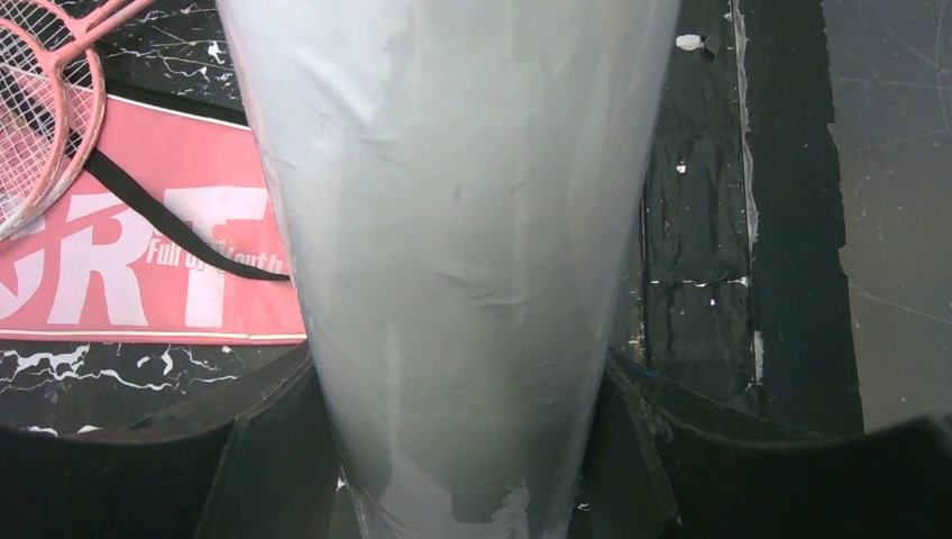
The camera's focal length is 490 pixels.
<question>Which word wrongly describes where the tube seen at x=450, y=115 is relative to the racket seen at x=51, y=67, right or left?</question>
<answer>Left.</answer>
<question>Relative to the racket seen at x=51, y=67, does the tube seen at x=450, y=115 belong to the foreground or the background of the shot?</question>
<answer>The foreground.</answer>
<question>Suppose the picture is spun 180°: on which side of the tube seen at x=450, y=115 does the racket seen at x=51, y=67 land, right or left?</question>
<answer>Right.</answer>
